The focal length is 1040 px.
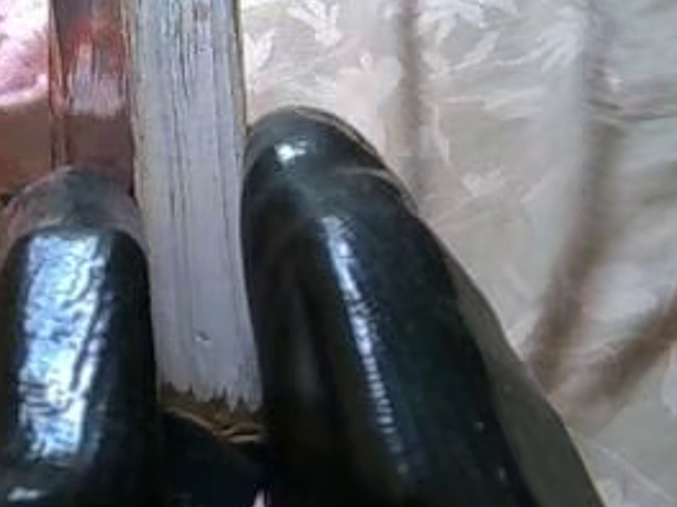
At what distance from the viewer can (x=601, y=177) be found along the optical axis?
1.517 ft

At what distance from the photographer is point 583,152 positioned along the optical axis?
1.561 ft

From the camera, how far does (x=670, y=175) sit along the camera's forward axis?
46.0 centimetres

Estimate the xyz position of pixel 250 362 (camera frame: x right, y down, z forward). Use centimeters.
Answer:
(-0.6, 0.8, 7.2)

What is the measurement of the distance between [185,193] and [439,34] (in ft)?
1.638

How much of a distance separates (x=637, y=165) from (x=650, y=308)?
0.279 ft

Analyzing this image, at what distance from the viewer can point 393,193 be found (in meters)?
0.075

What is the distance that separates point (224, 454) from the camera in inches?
2.80

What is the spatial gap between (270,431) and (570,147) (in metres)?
0.427

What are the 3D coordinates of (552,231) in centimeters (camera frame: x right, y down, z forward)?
(8.5, -0.8, 43.9)

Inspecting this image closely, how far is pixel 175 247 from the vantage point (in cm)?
7.5

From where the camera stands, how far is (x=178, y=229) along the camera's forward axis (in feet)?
0.249

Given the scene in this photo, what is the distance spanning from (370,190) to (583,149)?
1.371ft

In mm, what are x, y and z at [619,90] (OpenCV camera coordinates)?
(127, -75, 507)

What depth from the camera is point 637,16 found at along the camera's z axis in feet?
1.813

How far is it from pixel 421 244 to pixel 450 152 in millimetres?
420

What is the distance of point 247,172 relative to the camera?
0.080 meters
